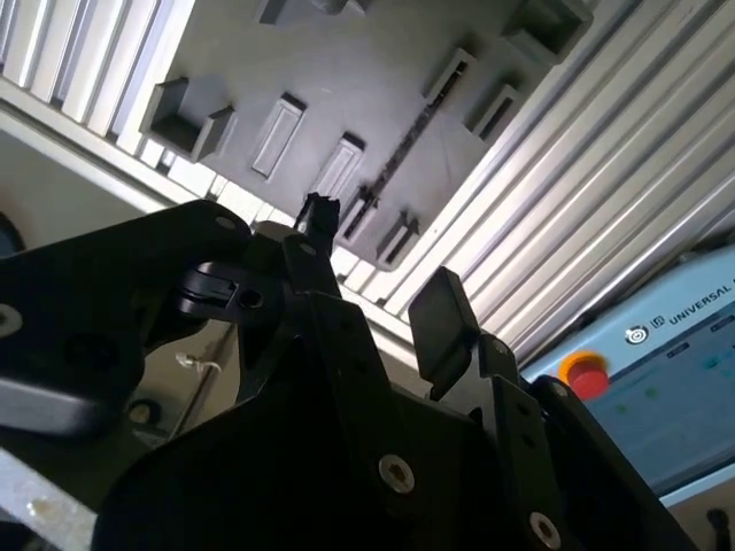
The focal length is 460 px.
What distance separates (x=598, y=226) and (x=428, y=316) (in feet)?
0.843

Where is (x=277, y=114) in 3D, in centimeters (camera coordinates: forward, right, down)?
(29.6, -5.8, -10.5)

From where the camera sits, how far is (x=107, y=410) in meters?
0.060

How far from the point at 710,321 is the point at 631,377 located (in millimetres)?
72

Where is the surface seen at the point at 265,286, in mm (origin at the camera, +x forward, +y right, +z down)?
(102, -22, 3)

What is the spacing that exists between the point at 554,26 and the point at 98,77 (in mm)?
297

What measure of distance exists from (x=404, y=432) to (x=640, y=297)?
0.331m

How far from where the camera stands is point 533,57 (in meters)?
0.273

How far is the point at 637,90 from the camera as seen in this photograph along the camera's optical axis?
0.966ft

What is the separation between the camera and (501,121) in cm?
28.2

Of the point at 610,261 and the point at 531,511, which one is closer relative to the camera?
the point at 531,511

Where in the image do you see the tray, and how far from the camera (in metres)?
[345,69], 0.289 metres

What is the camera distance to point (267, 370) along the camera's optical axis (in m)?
0.094

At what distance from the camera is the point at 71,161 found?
0.334m

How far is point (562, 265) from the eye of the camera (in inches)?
14.10

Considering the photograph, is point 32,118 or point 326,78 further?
point 32,118

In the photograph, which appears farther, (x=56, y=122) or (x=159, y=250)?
(x=56, y=122)

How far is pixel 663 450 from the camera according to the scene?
1.342 feet
